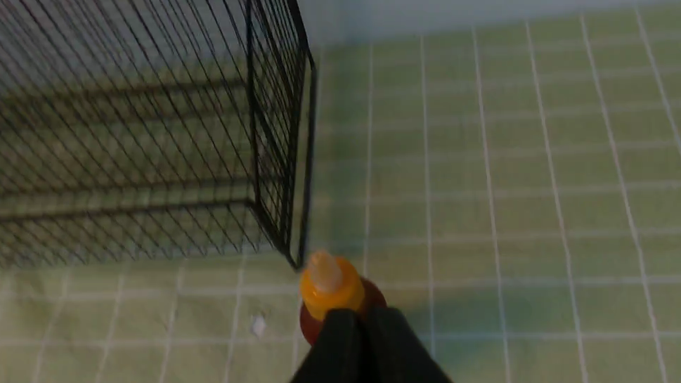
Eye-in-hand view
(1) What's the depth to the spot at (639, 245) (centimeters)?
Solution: About 48.4 centimeters.
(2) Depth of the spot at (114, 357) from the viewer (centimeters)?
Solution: Estimated at 49.1 centimeters.
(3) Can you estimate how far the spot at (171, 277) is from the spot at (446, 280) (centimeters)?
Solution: They're about 22.4 centimeters apart.
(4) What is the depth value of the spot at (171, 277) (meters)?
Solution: Around 0.525 meters.
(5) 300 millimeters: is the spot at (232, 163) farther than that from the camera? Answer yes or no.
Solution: yes
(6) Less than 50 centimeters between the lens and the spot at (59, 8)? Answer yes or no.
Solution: no
